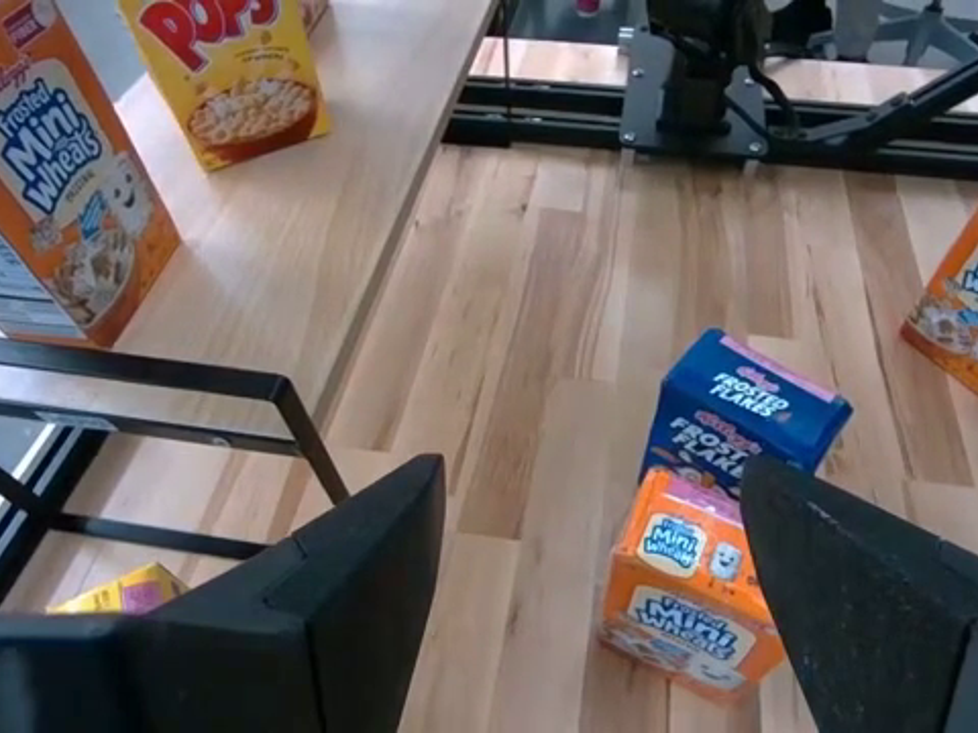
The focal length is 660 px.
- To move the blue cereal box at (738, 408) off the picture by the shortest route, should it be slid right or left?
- right
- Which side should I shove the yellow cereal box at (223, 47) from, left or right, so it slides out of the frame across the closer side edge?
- right
